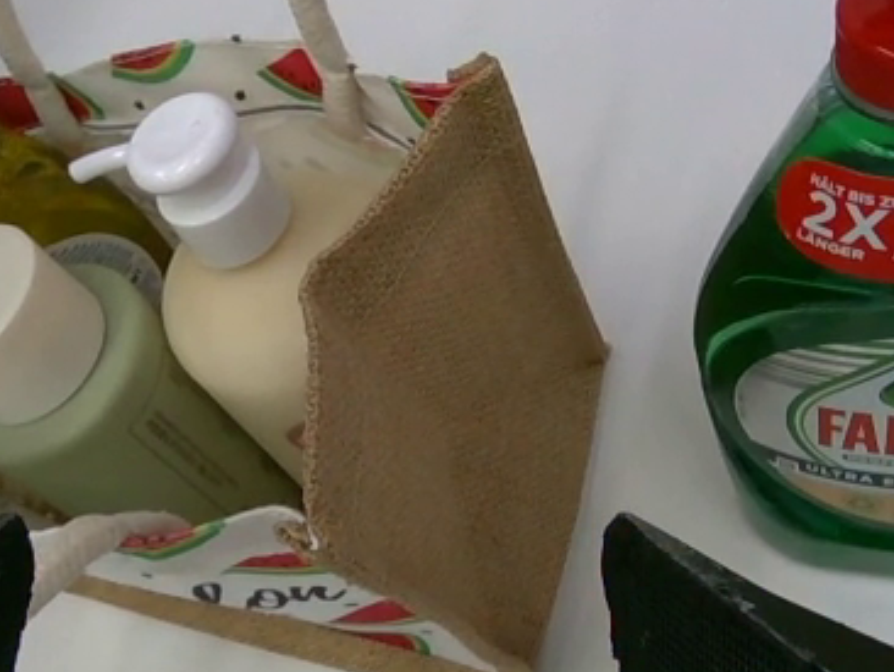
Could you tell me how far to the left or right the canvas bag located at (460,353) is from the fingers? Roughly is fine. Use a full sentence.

The side-to-side move that centers the gripper on the canvas bag located at (460,353) is 4 cm to the right.

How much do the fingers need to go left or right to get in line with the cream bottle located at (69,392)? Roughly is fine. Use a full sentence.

I need to move sideways to line up with the cream bottle located at (69,392), and the move is 7 cm to the left.

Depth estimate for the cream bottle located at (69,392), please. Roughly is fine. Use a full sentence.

Along the camera's viewing axis, the cream bottle located at (69,392) is 27 cm out.

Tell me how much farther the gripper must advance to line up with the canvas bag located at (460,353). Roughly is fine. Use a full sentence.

Projected onto the approach axis, the distance from the fingertips to the canvas bag located at (460,353) comes to 11 cm.

